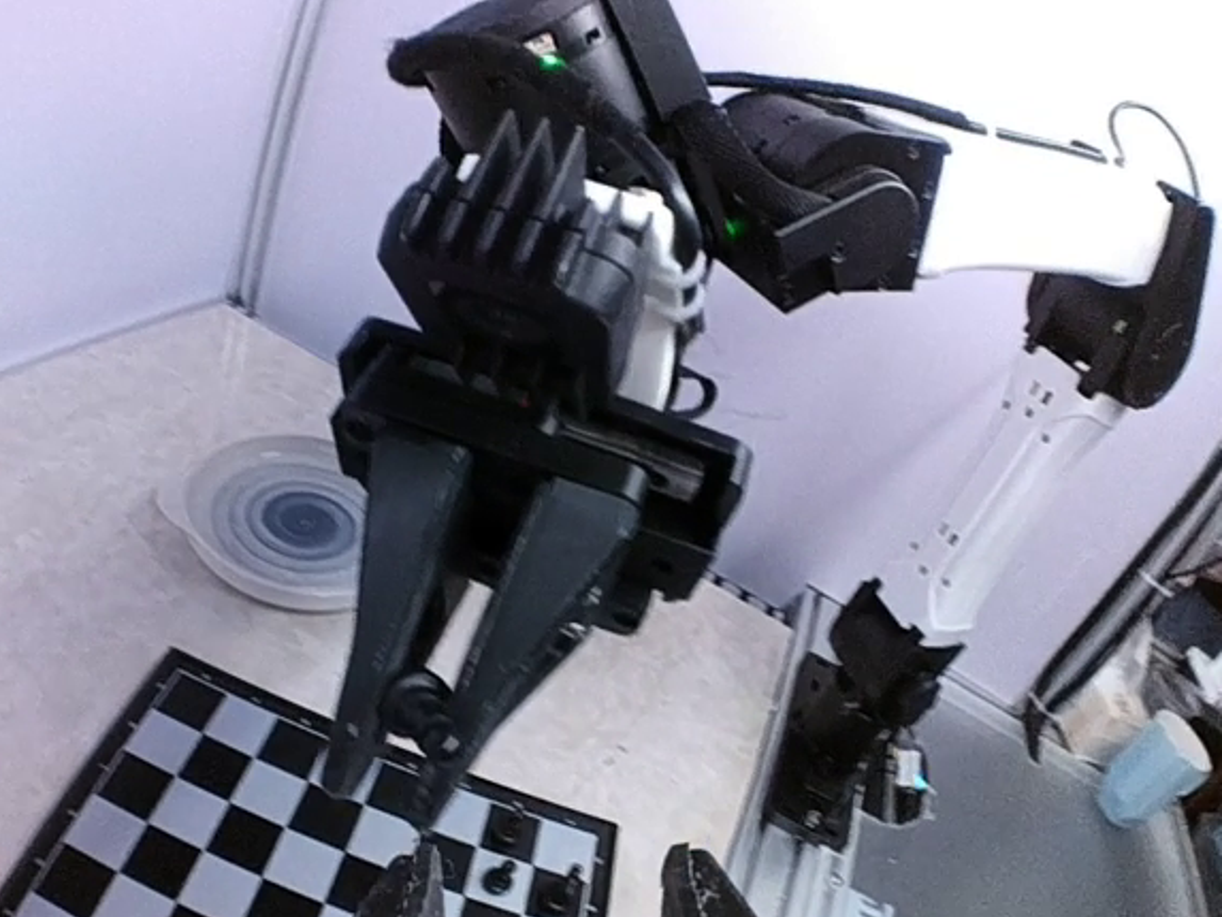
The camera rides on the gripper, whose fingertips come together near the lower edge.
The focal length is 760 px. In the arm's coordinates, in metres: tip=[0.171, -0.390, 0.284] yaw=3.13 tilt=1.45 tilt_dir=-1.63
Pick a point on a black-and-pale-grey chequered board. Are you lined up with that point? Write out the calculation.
Black-and-pale-grey chequered board: pixel (195, 873)
Where the gripper would land, going straight down: below the picture
Gap right in the picture ≈ -0.087 m
Gap up in the picture ≈ 0.108 m
Picture right, in the arm's axes = (cos(yaw), sin(yaw)) = (cos(3.13), sin(3.13)) = (-1.000, 0.012)
Picture up, in the arm's axes = (-sin(yaw), cos(yaw)) = (-0.012, -1.000)
Move = gap right × picture right + gap up × picture up = -0.087 × (-1.000, 0.012) + 0.108 × (-0.012, -1.000) = (0.086, -0.109) m
Target = tip + move = (0.171, -0.390) + (0.086, -0.109) = (0.257, -0.499) m
Distance to move = √(0.086² + (-0.109)²) = 0.139 m
Lined up (within 0.02 m)? 0.139 ≥ 0.02, so no
